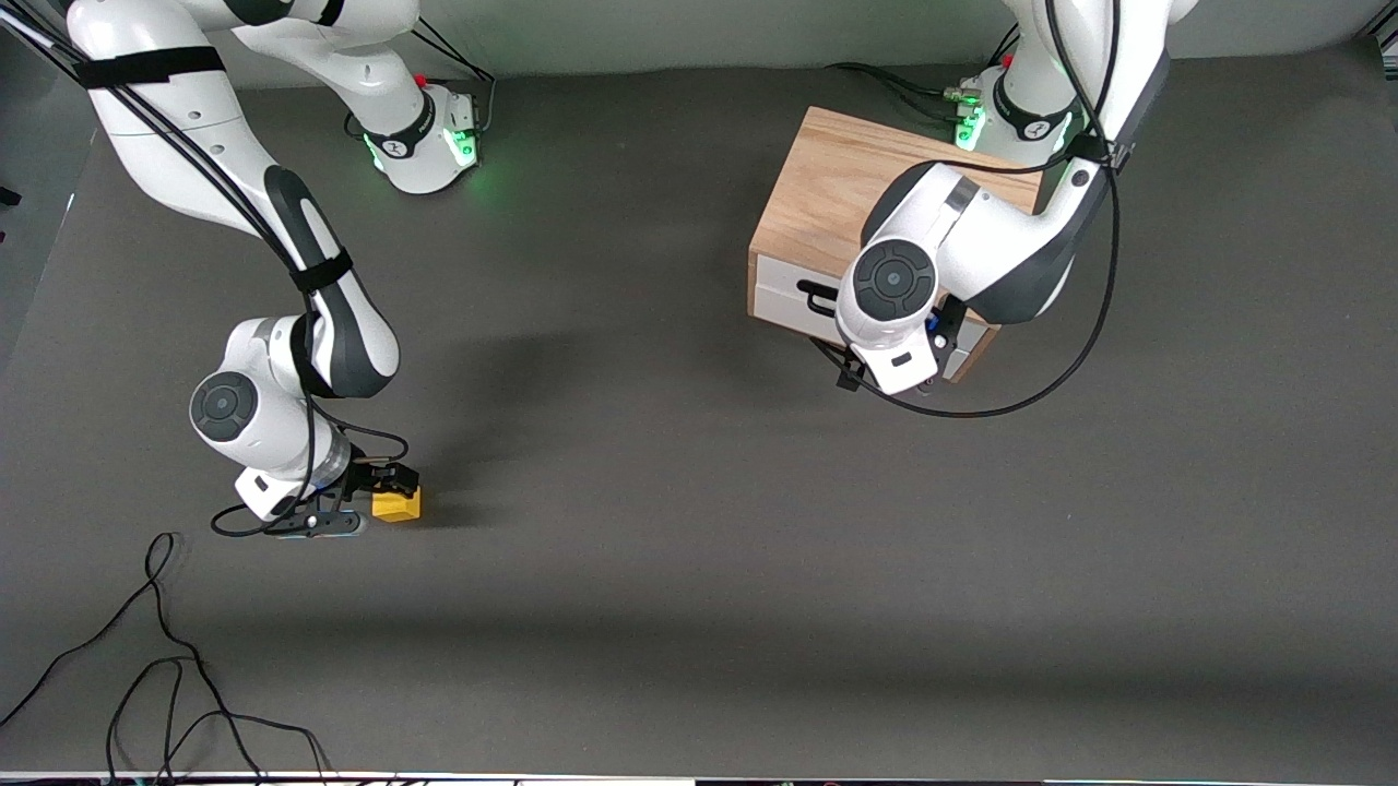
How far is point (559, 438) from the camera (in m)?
1.102
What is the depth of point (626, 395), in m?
1.121
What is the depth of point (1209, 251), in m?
1.161
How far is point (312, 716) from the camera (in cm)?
97.3
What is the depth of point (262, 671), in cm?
99.5
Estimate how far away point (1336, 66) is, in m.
1.283
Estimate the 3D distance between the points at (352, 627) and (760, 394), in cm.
67.9
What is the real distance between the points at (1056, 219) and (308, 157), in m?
1.270
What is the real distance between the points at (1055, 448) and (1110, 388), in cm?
13.6
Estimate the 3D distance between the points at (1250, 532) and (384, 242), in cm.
141.6
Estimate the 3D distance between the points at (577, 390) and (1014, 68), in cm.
83.1
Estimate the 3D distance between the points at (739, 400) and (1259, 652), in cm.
77.7
